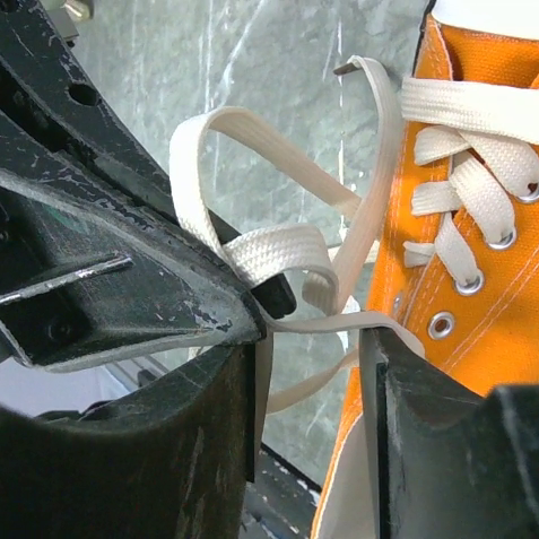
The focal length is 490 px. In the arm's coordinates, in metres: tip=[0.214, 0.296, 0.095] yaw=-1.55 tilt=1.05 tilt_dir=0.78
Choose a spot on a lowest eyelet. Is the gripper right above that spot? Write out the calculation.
Lowest eyelet: pixel (443, 321)
Going straight down, the gripper lands at: (390, 307)
Offset right in the image ≈ 0.023 m
Offset up in the image ≈ 0.001 m
Image right, in the arm's axes = (cos(yaw), sin(yaw)) = (cos(-1.55), sin(-1.55)) = (0.021, -1.000)
Image up, in the arm's axes = (-sin(yaw), cos(yaw)) = (1.000, 0.021)
Move = offset right × image right + offset up × image up = 0.023 × (0.021, -1.000) + 0.001 × (1.000, 0.021) = (0.001, -0.023) m
Goal = tip + move = (0.214, 0.296) + (0.001, -0.023) = (0.215, 0.273) m
Length of the move = √(0.001² + (-0.023)²) = 0.023 m
Lined up (within 0.02 m)? 0.023 ≥ 0.02, so no
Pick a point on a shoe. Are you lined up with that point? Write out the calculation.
Shoe: pixel (536, 183)
Going straight down, the gripper lands at: (390, 307)
Offset right in the image ≈ 0.043 m
Offset up in the image ≈ 0.042 m
Image right, in the arm's axes = (cos(yaw), sin(yaw)) = (cos(-1.55), sin(-1.55)) = (0.021, -1.000)
Image up, in the arm's axes = (-sin(yaw), cos(yaw)) = (1.000, 0.021)
Move = offset right × image right + offset up × image up = 0.043 × (0.021, -1.000) + 0.042 × (1.000, 0.021) = (0.043, -0.042) m
Goal = tip + move = (0.214, 0.296) + (0.043, -0.042) = (0.257, 0.254) m
Length of the move = √(0.043² + (-0.042)²) = 0.060 m
Lined up (within 0.02 m)? 0.060 ≥ 0.02, so no
